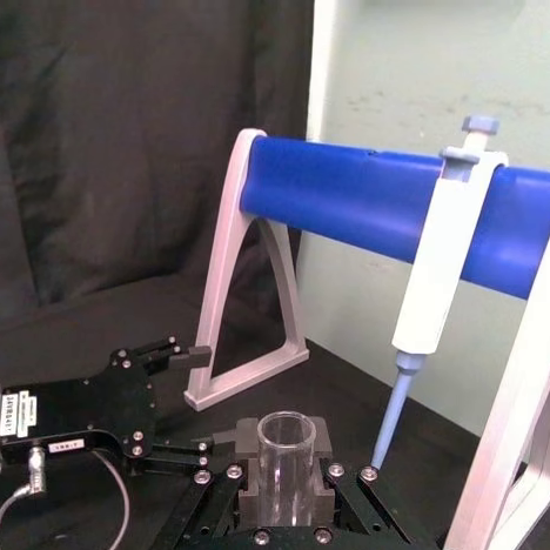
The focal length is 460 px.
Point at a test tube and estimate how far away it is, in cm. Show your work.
Location: (284, 431)
Opposite edges: (260, 468), (312, 468)
Span in pixels = 312 - 260 = 52 px
Real span ≈ 1.5 cm
Depth = focal length · real span / span in pixels = 460 · 1.5 / 52 = 13.3 cm
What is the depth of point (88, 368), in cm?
57.7
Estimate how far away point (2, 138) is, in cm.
59.9
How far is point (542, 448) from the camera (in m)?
0.362
